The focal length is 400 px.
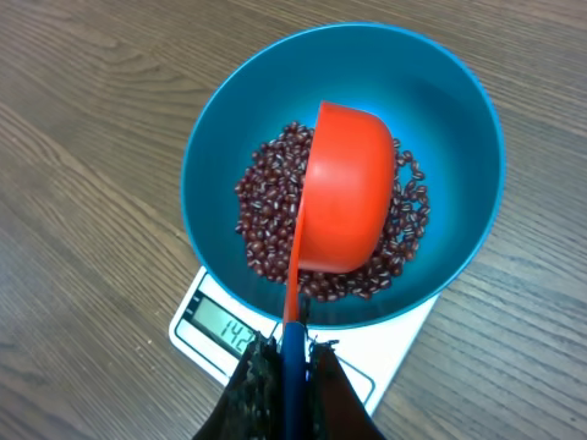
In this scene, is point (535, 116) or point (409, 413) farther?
point (535, 116)

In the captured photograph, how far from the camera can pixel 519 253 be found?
0.855 ft

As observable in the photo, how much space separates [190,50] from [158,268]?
215mm

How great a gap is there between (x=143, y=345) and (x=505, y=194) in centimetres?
29.5

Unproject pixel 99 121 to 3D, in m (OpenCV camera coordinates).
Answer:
(-0.192, -0.097, 0.395)

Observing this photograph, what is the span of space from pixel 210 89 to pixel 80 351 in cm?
25.3

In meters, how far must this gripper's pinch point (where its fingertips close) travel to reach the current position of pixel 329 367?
0.019

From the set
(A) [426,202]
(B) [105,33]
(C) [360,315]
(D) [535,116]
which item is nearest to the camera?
(C) [360,315]

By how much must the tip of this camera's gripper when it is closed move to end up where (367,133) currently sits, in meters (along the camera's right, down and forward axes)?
(0.024, -0.065, 0.046)

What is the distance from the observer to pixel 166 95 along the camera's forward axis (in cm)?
38.1

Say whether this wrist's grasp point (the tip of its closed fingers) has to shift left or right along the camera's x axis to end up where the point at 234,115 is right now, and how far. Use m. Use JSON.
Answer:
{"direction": "left", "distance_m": 0.039}

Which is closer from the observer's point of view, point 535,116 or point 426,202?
point 426,202

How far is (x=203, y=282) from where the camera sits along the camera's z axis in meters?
0.294

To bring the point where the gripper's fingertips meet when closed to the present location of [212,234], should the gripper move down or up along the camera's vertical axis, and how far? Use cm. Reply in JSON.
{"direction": "up", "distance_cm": 2.6}

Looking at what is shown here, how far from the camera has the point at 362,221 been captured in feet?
0.447

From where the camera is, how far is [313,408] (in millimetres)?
69

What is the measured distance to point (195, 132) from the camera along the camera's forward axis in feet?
0.758

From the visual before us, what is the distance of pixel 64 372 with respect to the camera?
12.96 inches

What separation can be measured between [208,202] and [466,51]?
0.237 m

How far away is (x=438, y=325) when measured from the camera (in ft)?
0.861

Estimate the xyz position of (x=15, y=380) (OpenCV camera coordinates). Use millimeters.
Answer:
(-236, 137, 340)

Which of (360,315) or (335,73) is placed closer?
(360,315)

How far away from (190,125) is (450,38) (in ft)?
0.772

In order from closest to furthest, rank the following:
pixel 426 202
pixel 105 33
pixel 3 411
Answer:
1. pixel 426 202
2. pixel 3 411
3. pixel 105 33

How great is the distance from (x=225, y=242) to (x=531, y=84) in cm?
25.1

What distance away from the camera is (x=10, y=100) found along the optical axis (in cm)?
44.0

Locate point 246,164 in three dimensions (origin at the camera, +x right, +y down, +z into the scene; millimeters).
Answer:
(-32, -38, 271)
